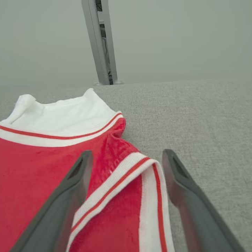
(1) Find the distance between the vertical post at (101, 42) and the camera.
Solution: approximately 0.494m
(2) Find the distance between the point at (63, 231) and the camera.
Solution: approximately 0.064m
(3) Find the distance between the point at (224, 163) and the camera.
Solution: approximately 0.157m
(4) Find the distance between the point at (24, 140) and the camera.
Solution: approximately 0.182m
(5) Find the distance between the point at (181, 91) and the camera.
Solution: approximately 0.271m
